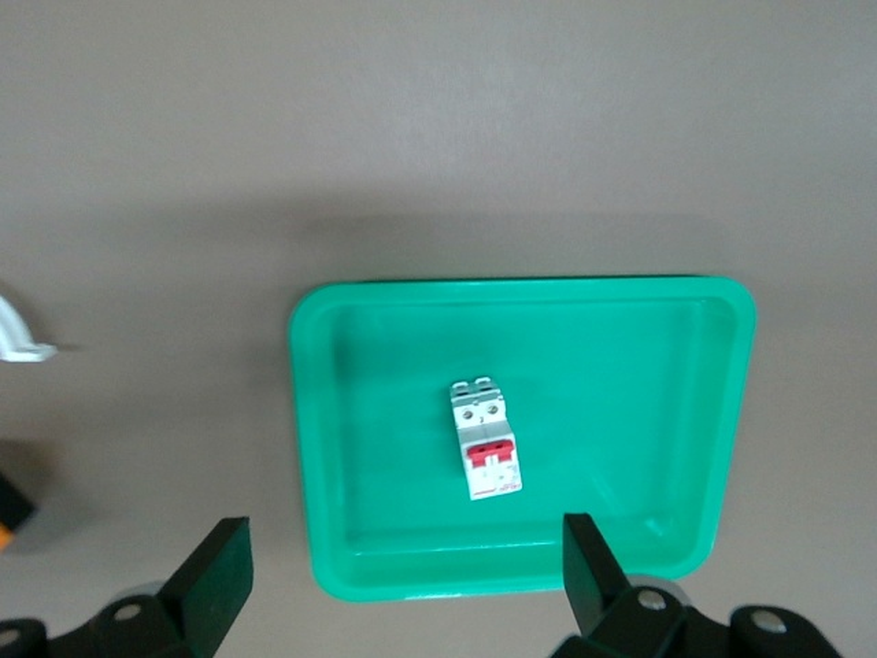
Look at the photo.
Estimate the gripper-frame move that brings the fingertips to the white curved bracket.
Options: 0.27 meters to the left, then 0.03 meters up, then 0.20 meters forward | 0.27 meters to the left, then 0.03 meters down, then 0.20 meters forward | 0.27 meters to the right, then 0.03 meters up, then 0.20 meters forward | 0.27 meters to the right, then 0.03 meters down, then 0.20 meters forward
0.27 meters to the left, then 0.03 meters up, then 0.20 meters forward

